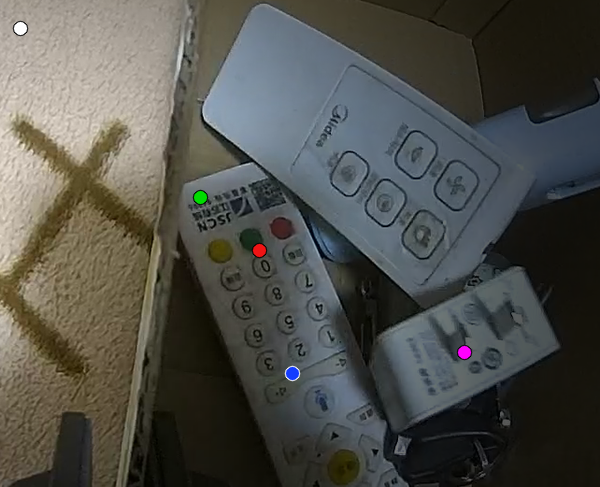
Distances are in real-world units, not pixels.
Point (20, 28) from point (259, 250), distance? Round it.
They're about 12 centimetres apart.
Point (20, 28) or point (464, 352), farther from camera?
It would be point (20, 28).
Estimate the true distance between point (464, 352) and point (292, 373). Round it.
Around 6 centimetres, point to point.
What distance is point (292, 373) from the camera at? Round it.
Approximately 18 centimetres.
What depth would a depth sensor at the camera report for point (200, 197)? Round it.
Close to 18 centimetres.
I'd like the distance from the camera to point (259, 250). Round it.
The depth is 18 centimetres.
